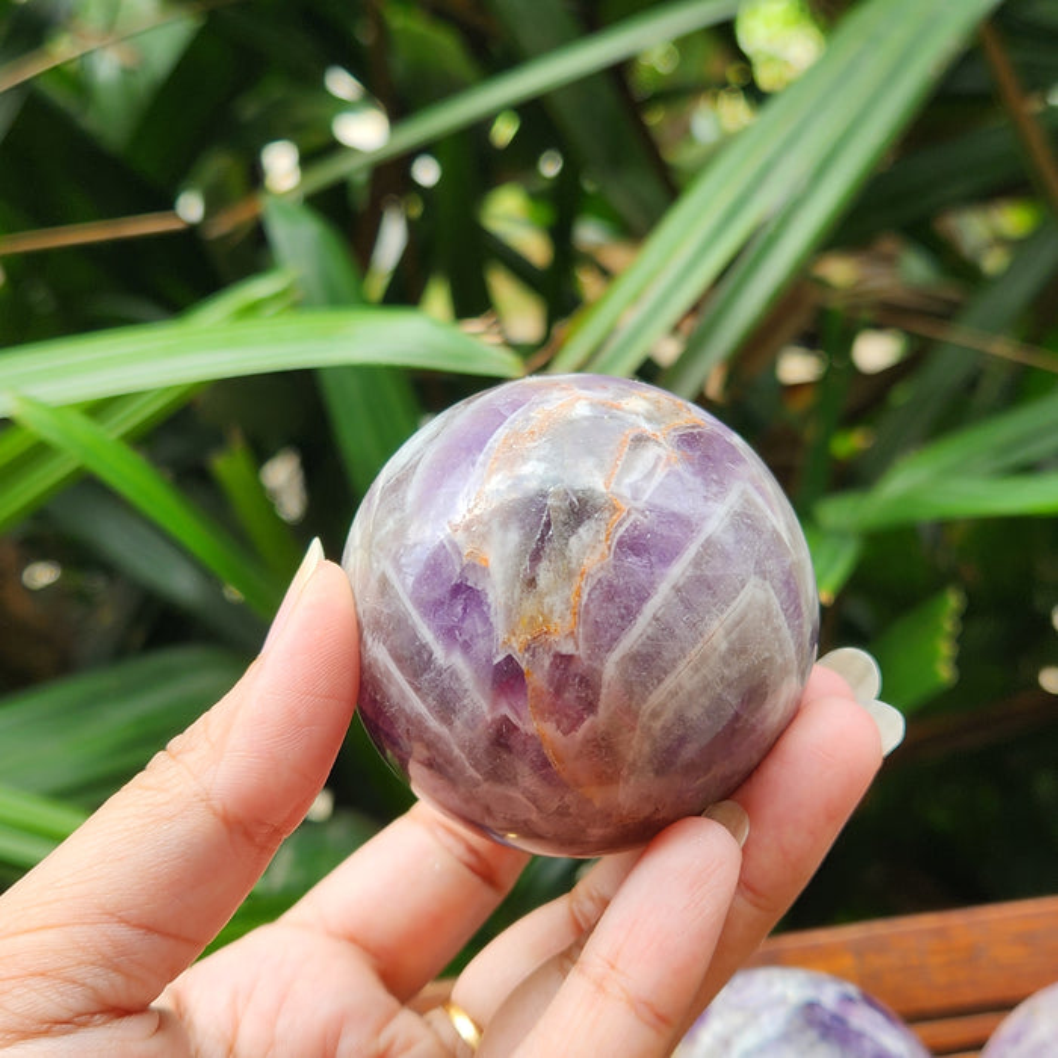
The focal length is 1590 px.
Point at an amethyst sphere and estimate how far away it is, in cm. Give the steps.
Location: (579, 611)
Endpoints: (566, 375), (593, 851)
Apparent size = √((593 - 566)² + (851 - 375)²) = 477 px
Real size ≈ 6.2 cm
Depth = focal length × real size / apparent size = 1590 × 6.2 / 477 = 20.7 cm
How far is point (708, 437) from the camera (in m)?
0.217
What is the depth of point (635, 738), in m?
0.204
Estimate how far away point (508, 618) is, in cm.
20.4
